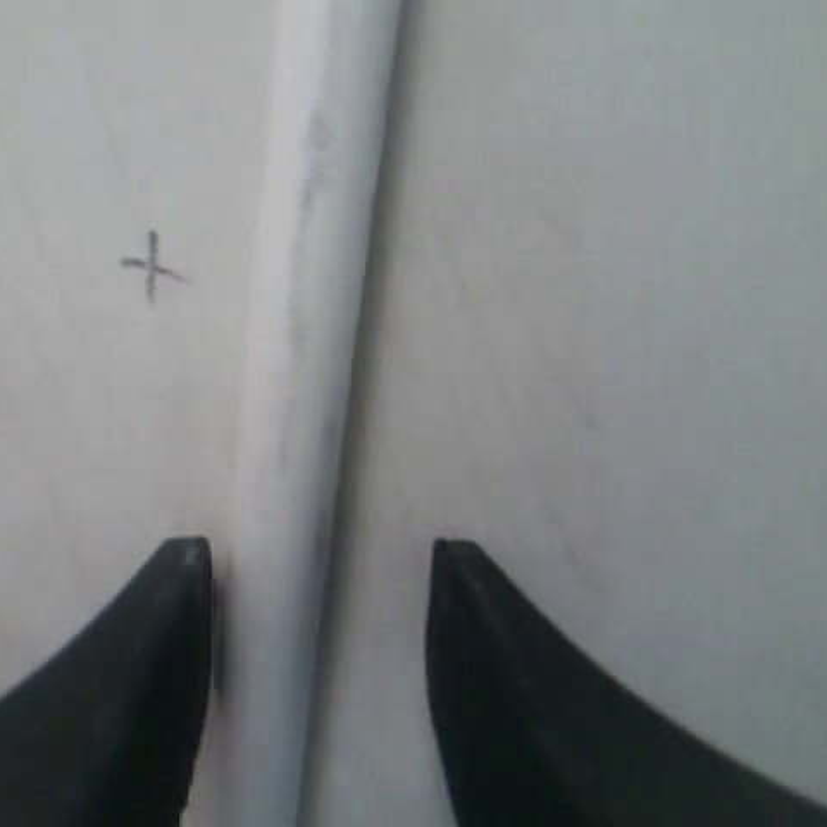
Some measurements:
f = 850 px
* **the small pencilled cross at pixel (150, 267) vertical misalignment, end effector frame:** up 4.5 cm
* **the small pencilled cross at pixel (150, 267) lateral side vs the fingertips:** left
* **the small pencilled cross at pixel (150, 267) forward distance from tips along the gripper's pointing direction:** 1.1 cm
